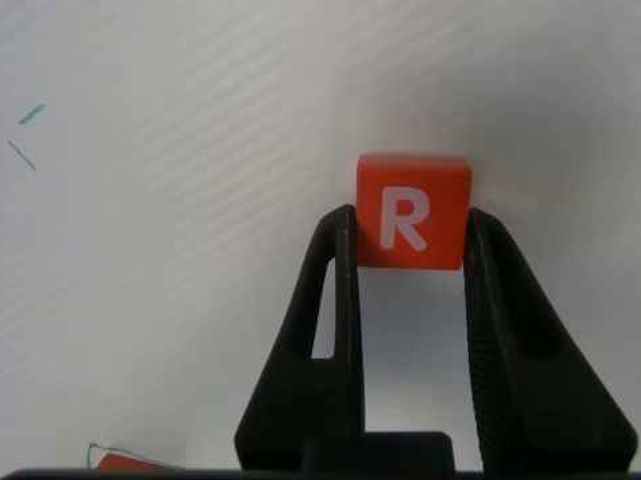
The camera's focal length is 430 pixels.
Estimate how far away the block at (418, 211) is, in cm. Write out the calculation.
True size ≈ 2.9 cm
Edge pixels: (357, 209), (466, 213)
Size in the image = √((466 − 357)² + (213 − 209)²) = 109 px
Depth = focal length × true size / size in the image = 430 × 2.9 / 109 = 11.4 cm
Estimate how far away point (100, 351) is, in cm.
15.6
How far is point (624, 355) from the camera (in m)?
0.15
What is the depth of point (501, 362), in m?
0.08
